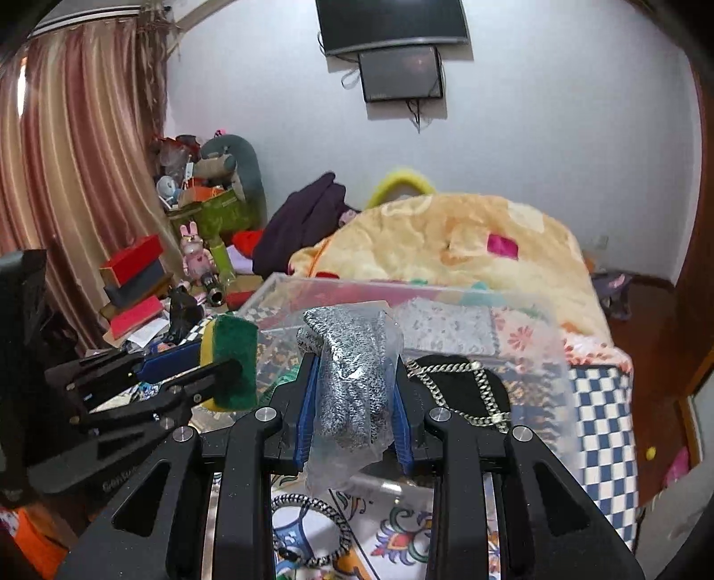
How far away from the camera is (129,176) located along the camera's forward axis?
1197 millimetres

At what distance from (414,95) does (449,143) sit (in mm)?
308

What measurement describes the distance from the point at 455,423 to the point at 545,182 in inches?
62.75

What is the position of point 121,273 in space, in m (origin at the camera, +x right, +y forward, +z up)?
(-0.873, 0.793, 0.086)

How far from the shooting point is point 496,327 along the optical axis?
25.1cm

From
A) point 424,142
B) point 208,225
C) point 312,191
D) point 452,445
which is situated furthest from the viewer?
point 208,225

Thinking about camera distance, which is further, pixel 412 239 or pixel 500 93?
pixel 500 93

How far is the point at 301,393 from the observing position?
0.09 metres

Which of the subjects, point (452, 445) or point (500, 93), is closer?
point (452, 445)

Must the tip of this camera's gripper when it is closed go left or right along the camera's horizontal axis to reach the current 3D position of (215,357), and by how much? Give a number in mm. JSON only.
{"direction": "left", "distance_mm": 86}

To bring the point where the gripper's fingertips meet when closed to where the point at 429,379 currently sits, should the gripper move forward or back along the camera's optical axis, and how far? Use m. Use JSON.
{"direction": "forward", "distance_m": 0.054}

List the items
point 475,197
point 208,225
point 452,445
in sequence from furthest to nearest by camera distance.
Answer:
point 208,225 → point 475,197 → point 452,445

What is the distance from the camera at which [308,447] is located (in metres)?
0.07

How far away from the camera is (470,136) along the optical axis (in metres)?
1.13

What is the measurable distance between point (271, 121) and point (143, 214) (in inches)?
39.20

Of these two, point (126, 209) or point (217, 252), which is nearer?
point (217, 252)

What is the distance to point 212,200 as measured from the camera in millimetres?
1364

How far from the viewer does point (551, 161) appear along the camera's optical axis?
1.02m

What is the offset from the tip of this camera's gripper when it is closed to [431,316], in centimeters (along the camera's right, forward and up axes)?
(7.9, 13.0, 1.7)

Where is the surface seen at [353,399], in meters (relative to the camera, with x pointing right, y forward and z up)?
(0.002, 0.091, -0.035)

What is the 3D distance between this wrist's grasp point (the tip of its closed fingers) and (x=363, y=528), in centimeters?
11.9

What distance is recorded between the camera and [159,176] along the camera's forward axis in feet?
4.92

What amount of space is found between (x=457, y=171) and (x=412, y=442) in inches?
58.98

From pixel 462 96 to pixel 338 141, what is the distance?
732 mm

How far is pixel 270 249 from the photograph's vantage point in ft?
2.73

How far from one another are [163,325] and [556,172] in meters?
1.87

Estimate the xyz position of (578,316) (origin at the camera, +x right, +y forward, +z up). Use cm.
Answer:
(43.6, 38.9, -4.0)
